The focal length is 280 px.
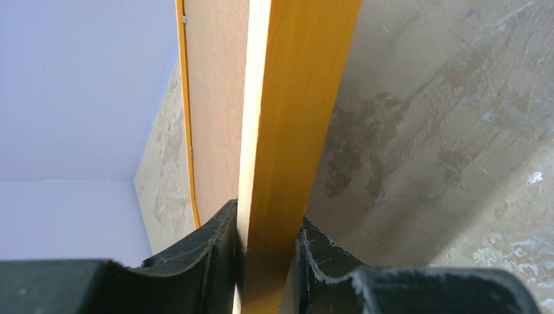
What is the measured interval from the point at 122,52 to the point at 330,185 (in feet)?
1.817

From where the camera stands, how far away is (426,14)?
251 millimetres

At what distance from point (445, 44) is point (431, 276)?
265 mm

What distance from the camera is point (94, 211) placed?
0.718 m

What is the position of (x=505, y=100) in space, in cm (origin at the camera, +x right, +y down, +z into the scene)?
(16.7, -4.4, 20.7)

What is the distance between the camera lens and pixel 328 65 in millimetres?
72

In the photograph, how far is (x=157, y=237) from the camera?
0.679 meters

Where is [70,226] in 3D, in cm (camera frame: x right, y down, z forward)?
(-50.1, 15.9, 65.9)

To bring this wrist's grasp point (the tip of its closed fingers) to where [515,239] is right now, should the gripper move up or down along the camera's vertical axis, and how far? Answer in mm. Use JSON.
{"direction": "down", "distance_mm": 33}

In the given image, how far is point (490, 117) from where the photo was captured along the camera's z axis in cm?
21.3

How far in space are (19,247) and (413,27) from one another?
2.613ft

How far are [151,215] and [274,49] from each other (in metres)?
0.743

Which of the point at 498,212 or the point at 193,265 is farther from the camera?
the point at 498,212

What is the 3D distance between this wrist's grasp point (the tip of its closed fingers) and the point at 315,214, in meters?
0.193

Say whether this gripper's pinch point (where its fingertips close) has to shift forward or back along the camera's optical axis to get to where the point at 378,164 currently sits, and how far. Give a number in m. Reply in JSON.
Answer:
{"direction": "forward", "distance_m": 0.129}

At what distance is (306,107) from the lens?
76 mm

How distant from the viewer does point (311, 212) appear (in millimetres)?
335

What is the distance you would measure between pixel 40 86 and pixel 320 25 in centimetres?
72.2

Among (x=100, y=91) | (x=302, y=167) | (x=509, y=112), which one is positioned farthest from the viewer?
(x=100, y=91)

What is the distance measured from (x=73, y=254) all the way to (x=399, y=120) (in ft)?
2.351

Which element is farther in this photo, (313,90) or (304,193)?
(304,193)

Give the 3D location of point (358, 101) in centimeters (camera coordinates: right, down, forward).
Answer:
(8.2, -6.1, 29.7)

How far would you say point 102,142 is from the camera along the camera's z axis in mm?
720

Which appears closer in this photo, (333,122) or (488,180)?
(488,180)

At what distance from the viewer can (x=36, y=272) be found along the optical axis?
32 mm

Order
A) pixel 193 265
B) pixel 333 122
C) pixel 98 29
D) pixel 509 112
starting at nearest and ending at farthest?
pixel 193 265 → pixel 509 112 → pixel 333 122 → pixel 98 29

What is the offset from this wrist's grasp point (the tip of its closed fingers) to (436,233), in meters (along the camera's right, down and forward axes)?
(0.139, 0.039, 0.088)
